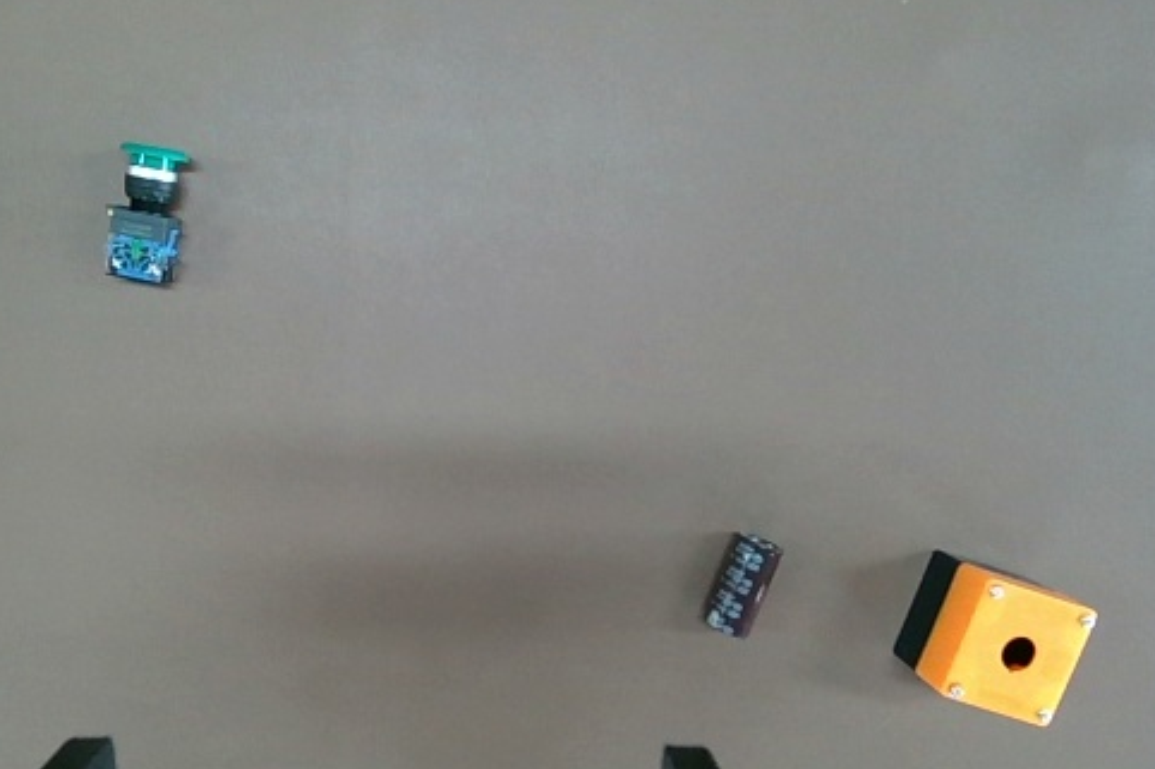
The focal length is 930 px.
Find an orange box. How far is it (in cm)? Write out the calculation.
Location: (993, 640)
Opposite edges: (967, 702), (1017, 577)
Size in pixels = √((1017 - 967)² + (702 - 577)²) = 135 px
Actual size ≈ 8.1 cm
Depth = focal length · actual size / size in pixels = 930 · 8.1 / 135 = 55.8 cm
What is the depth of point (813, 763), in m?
0.629
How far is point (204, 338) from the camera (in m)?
0.577
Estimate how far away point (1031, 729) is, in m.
0.627
